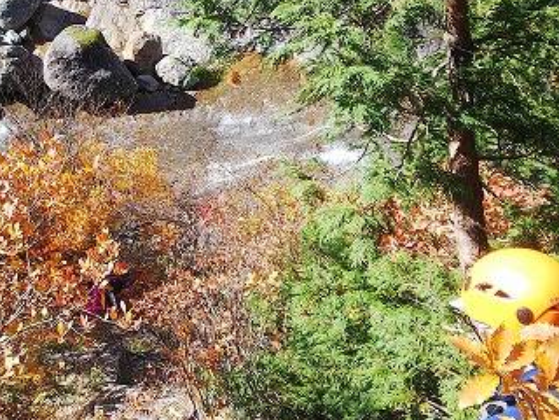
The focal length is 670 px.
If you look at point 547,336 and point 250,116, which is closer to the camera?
point 547,336

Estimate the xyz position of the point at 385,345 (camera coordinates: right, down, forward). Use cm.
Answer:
(62, 80, 405)

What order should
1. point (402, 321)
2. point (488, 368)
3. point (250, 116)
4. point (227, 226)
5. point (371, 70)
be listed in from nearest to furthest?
1. point (488, 368)
2. point (371, 70)
3. point (402, 321)
4. point (227, 226)
5. point (250, 116)

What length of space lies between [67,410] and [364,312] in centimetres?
298

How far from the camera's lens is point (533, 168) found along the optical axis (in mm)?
4311

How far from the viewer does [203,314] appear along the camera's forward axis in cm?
576

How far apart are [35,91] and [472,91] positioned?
12244 mm

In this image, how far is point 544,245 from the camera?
4364mm

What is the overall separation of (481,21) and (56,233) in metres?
5.06

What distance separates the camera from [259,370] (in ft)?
16.0

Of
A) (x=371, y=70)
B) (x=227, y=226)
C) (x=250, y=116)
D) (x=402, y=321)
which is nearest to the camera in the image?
(x=371, y=70)

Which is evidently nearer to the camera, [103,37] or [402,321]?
[402,321]

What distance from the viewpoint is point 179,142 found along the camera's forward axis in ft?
45.6

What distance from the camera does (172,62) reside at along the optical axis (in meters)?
15.6

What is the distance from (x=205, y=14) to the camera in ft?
13.7

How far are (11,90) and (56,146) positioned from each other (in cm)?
639

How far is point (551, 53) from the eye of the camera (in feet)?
13.7

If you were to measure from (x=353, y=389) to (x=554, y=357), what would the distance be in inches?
122

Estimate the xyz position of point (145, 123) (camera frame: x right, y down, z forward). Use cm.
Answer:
(-296, -190, 1454)

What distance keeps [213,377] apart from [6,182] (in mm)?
3497

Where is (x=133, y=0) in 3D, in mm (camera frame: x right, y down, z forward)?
(-3837, -5471, 17271)

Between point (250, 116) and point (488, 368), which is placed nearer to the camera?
point (488, 368)

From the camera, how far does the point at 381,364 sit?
4.10 m
